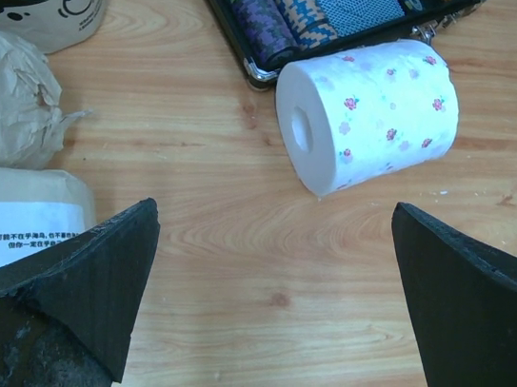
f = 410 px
**If the white roll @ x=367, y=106 were pushed to the right in the image, would it end up nearer the photo's centre?**
no

**As the wrist camera sees it, which direction, left or right, brings the gripper toward contact with the white roll?**
right

